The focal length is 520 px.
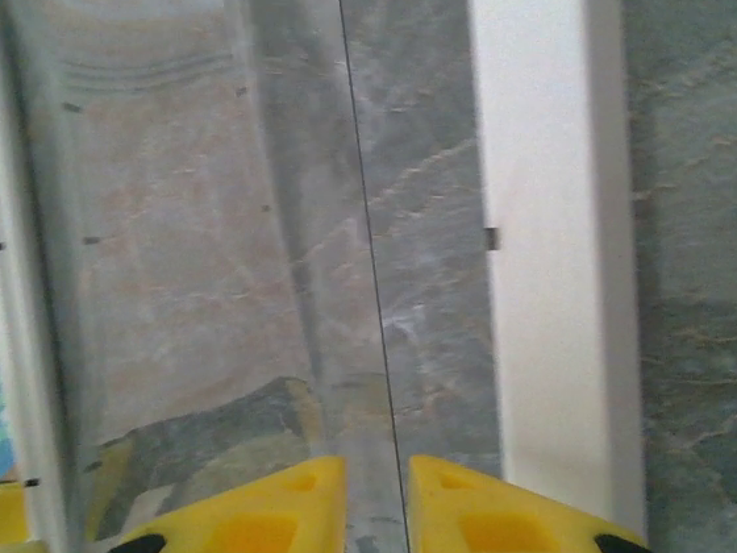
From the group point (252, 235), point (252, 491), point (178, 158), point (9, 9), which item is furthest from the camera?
point (9, 9)

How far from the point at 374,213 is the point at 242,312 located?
7.2 cm

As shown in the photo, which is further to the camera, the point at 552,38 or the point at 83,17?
the point at 83,17

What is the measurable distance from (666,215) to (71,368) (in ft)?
1.040

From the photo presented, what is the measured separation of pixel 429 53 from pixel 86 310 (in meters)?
0.239

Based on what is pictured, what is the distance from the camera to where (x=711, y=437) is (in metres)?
0.097

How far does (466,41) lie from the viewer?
4.79 inches

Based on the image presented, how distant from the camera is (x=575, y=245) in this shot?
94 mm

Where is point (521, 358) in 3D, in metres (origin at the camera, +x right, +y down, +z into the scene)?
(0.031, 0.017, 0.104)

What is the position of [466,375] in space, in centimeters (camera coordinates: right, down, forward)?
(2.5, 2.6, 13.1)

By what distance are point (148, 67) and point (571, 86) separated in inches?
7.19

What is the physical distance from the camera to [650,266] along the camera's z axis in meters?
0.101

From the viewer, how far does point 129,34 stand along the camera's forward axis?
21.9 centimetres

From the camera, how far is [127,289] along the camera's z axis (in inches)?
9.71

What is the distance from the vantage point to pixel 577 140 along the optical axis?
0.092 metres

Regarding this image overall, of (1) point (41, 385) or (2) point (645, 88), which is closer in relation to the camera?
(2) point (645, 88)

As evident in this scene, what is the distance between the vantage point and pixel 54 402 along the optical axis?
0.313m

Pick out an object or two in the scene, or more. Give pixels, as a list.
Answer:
- clear pane [365, 238]
